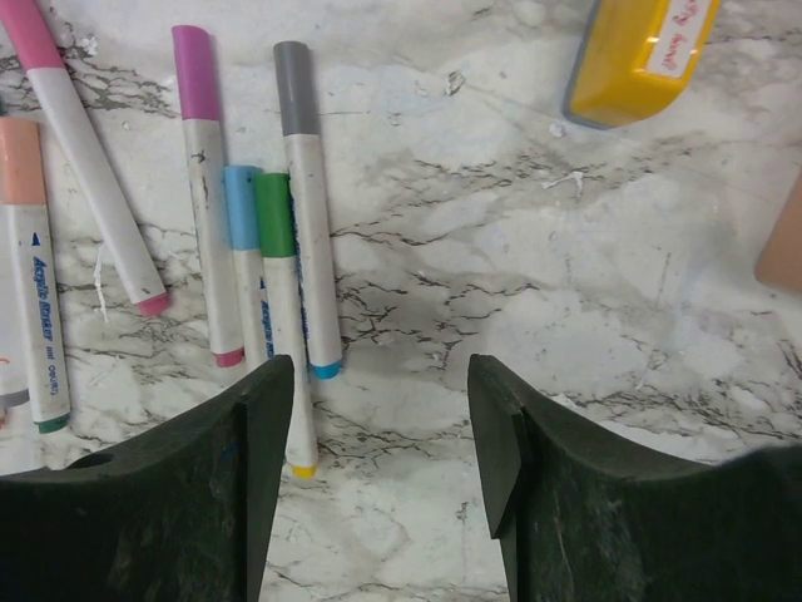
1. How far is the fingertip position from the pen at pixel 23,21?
167 millimeters
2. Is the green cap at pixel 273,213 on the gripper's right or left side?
left
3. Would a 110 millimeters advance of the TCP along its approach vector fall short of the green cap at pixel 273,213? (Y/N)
N
